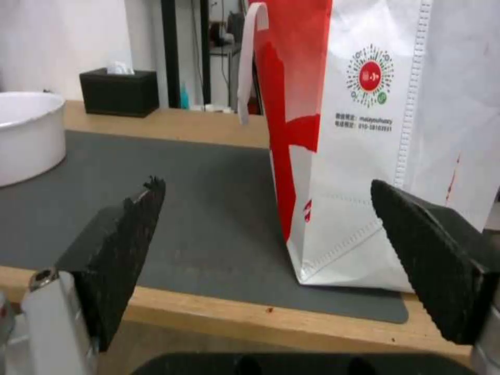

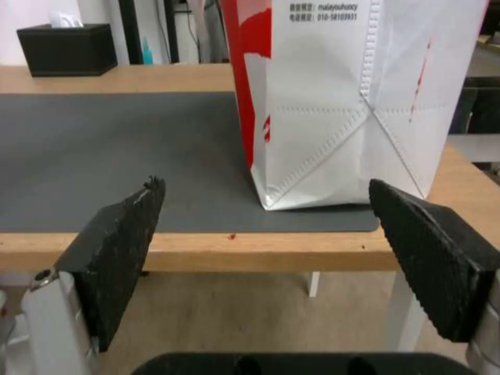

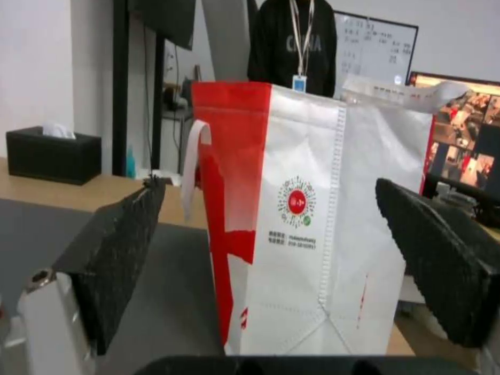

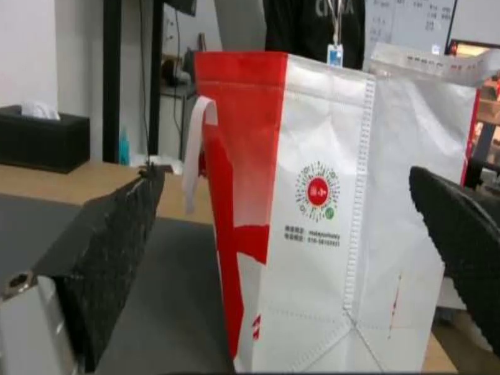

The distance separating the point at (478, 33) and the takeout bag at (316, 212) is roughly 137 in.
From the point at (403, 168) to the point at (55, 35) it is 36 in.
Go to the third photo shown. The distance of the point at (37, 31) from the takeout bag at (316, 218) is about 37 in.
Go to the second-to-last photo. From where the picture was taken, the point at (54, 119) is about 33 in away.
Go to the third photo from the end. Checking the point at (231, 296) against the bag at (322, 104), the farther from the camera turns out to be the point at (231, 296).
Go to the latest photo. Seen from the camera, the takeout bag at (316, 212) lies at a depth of 12 in.
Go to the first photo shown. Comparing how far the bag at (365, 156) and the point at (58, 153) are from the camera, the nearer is the bag at (365, 156).
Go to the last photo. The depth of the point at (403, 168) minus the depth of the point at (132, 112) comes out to -39 in.
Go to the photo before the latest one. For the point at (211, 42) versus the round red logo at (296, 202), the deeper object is the point at (211, 42).
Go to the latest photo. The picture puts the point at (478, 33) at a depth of 109 in.
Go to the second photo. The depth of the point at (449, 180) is 14 in.
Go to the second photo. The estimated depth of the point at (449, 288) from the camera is 3 in.
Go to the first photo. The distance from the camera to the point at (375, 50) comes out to 10 in.
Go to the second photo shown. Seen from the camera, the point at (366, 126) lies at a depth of 10 in.
